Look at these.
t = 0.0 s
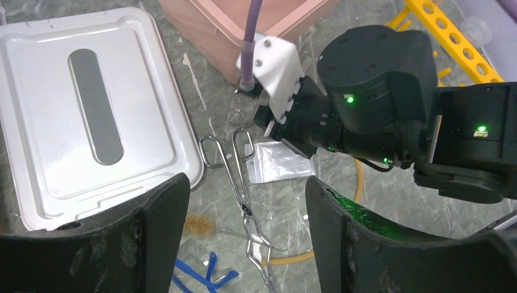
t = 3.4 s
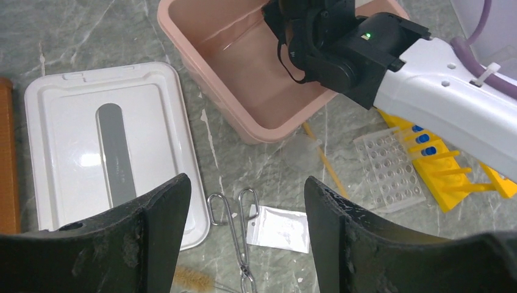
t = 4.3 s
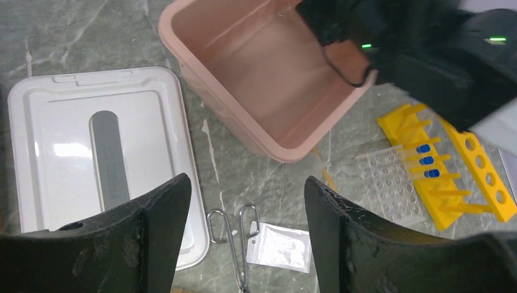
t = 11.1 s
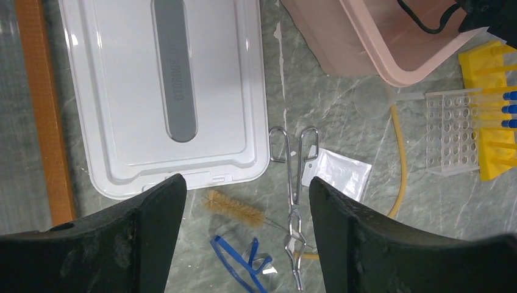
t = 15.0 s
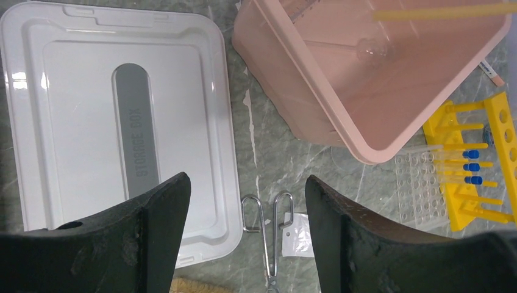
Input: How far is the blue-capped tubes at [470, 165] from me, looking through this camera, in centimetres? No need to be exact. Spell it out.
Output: Thirty-eight centimetres
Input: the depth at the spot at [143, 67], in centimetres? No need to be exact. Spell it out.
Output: Twenty-eight centimetres
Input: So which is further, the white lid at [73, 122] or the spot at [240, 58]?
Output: The spot at [240, 58]
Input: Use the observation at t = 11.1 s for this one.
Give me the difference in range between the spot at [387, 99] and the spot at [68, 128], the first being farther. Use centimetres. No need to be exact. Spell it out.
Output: Eleven centimetres
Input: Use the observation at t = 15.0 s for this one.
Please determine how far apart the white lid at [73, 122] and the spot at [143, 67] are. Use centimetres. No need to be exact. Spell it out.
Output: Nine centimetres
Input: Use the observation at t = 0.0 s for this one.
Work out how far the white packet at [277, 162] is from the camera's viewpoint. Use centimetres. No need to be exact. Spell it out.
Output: Thirty-nine centimetres
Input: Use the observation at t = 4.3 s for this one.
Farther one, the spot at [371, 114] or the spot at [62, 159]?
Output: The spot at [371, 114]
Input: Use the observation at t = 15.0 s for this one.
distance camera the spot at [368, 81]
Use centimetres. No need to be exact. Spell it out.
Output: Forty centimetres
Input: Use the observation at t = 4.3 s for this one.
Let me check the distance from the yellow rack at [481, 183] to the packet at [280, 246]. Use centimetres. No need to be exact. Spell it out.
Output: Thirty-three centimetres
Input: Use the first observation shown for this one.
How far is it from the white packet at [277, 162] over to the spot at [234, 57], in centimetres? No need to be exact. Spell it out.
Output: Sixteen centimetres
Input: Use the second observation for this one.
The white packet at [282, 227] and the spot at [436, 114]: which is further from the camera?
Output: The white packet at [282, 227]
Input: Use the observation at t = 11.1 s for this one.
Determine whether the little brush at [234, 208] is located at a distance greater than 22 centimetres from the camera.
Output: Yes
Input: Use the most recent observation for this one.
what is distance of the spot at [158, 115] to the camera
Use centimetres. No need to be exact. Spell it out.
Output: Twenty-nine centimetres
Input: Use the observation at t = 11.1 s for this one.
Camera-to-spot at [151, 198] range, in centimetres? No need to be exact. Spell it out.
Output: Ten centimetres
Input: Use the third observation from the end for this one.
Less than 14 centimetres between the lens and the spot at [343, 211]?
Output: Yes
